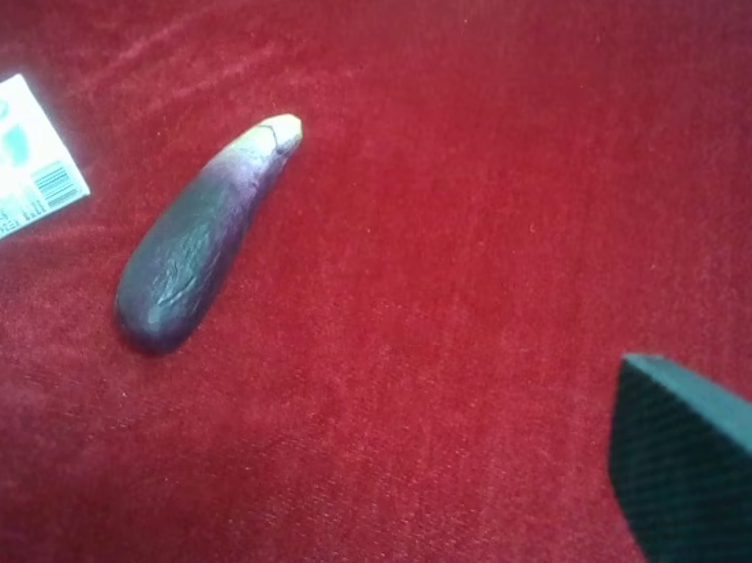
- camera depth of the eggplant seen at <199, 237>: 0.40 metres
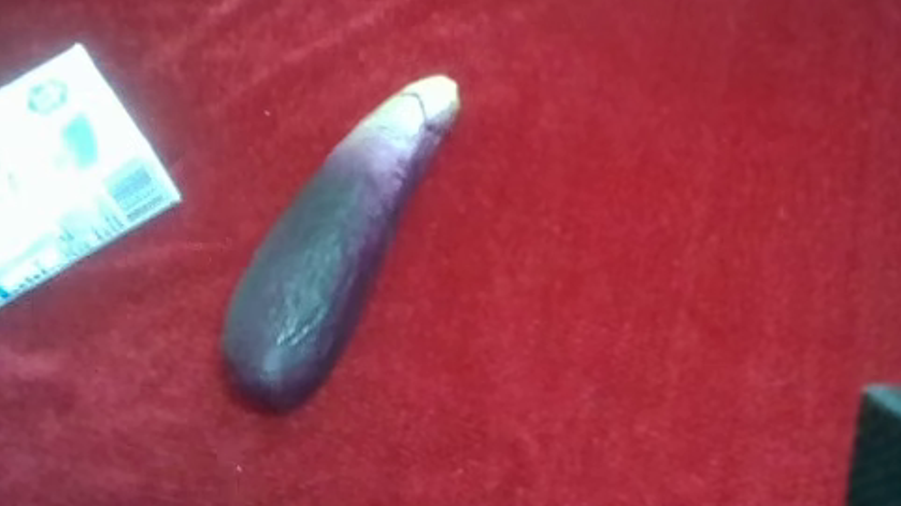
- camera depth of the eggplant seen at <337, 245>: 0.40 metres
